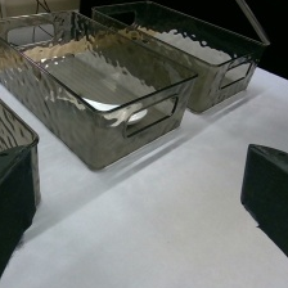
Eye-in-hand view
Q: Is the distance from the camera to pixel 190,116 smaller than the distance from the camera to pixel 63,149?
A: no
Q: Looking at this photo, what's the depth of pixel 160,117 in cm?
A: roughly 34.9 centimetres
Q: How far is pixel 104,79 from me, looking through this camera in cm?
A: roughly 44.1 centimetres
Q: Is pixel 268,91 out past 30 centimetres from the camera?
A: yes
